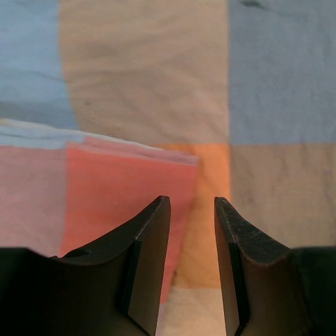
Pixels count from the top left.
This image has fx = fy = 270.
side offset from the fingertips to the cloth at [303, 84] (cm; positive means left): -7
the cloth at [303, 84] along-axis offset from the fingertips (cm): 8
